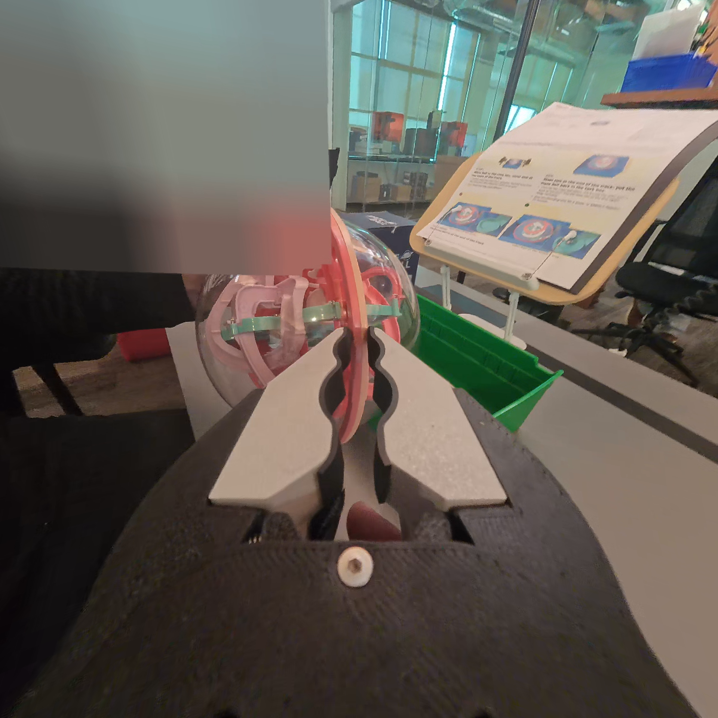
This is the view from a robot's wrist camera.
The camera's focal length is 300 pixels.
Operator: Camera distance of the spot at pixel x=583, y=58, in metres?
Robot: 3.533
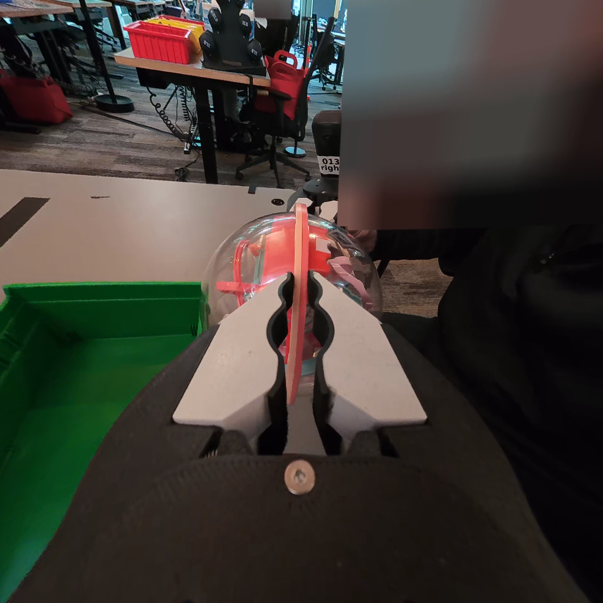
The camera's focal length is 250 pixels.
Operator: Camera distance of the green bin at x=81, y=359, in metres?
Robot: 0.336
